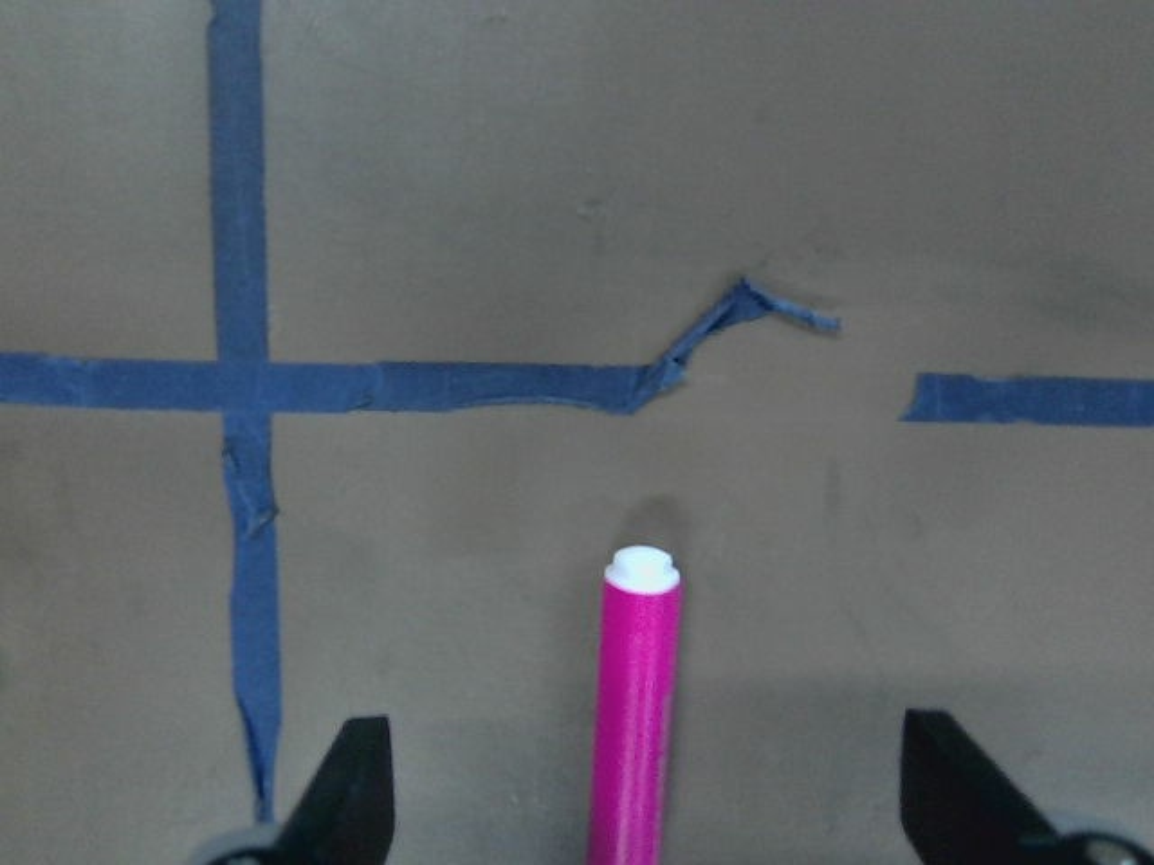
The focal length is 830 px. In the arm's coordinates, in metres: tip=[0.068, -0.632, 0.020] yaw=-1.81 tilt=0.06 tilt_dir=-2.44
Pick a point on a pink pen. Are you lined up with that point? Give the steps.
Pink pen: at (642, 581)
Where the gripper would land: (637, 713)
Offset right in the picture: about 0.001 m
Offset up in the picture: about 0.028 m
Picture right, in the arm's axes = (cos(yaw), sin(yaw)) = (cos(-1.81), sin(-1.81)) = (-0.237, -0.972)
Picture up, in the arm's axes = (-sin(yaw), cos(yaw)) = (0.972, -0.237)
Move = offset right * picture right + offset up * picture up = 0.001 * (-0.237, -0.972) + 0.028 * (0.972, -0.237) = (0.027, -0.008) m
New position = tip + move = (0.068, -0.632) + (0.027, -0.008) = (0.095, -0.640) m
Length of the move = sqrt(0.027^2 + (-0.008)^2) = 0.028 m
Lined up (within 0.02 m)? 0.028 >= 0.02, so no
